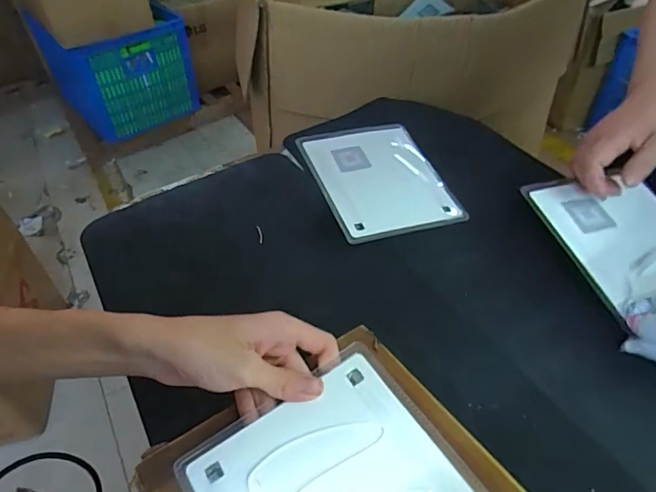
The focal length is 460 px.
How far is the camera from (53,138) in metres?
1.963

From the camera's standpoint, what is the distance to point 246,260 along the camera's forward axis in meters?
0.527

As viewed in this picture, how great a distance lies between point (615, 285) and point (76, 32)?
65.96 inches

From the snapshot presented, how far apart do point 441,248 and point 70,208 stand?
1.602 m

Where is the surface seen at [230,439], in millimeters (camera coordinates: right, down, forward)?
(-66, 130, 307)

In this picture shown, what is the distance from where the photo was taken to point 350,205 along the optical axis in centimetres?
52.1

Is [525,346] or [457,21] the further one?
[457,21]

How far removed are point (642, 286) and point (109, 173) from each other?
6.361 ft

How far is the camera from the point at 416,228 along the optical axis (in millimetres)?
521

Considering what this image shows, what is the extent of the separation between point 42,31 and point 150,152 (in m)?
0.566

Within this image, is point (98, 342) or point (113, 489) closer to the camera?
point (98, 342)

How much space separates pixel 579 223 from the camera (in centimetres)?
46.9

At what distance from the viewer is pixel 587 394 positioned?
0.405 meters

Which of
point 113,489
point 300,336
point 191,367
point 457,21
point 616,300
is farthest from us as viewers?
point 113,489

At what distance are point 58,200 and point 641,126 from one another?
5.964ft

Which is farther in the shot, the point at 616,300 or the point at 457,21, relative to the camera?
the point at 457,21

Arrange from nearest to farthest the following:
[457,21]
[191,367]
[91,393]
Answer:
[191,367]
[457,21]
[91,393]

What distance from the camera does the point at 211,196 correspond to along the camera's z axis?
2.020ft

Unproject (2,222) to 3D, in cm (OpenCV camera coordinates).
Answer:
(-79.8, -5.9, 107.7)

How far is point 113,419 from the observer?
45.16 inches

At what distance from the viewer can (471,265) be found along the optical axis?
0.495 m

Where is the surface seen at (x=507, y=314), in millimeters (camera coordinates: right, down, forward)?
(172, 66, 462)

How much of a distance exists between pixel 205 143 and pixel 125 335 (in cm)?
180.1
